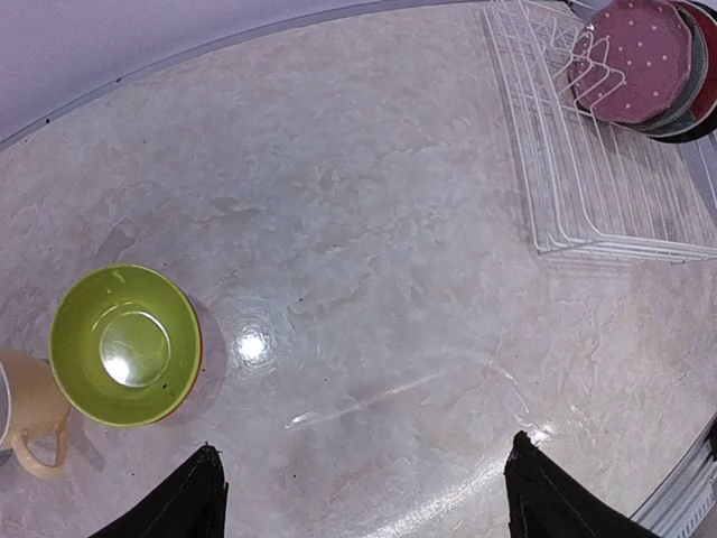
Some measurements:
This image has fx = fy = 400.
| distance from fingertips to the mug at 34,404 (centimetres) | 27.1 |
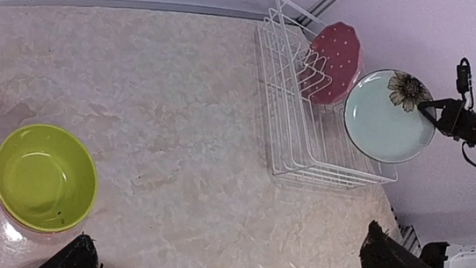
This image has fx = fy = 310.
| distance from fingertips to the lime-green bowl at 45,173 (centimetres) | 29.3 |
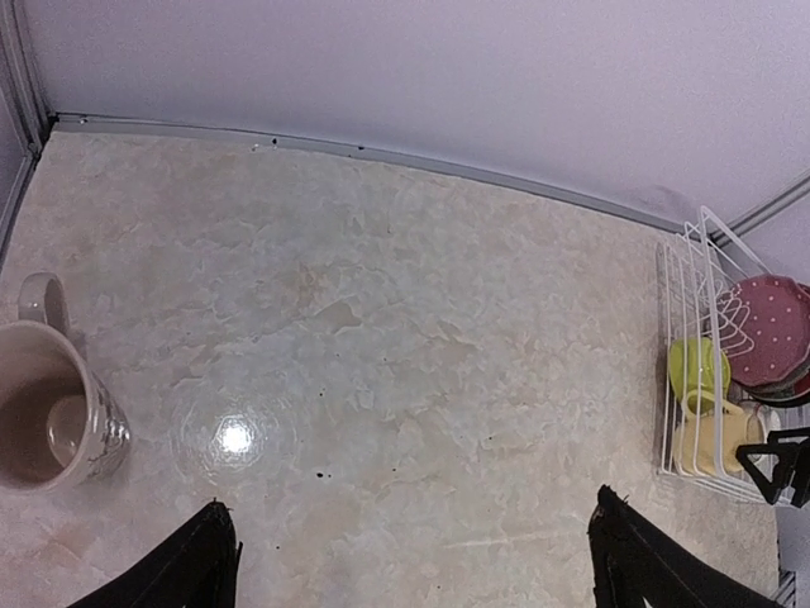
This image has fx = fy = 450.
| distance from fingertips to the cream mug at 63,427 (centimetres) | 32.3 |
